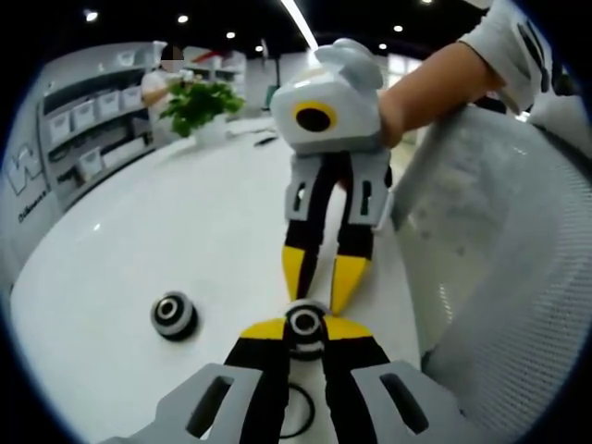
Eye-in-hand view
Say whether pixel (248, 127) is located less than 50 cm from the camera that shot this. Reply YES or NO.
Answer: NO
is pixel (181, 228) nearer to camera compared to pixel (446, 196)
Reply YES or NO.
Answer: NO
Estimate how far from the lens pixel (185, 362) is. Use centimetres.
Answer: 10.5 cm
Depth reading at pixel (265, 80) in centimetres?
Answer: 349.0 cm
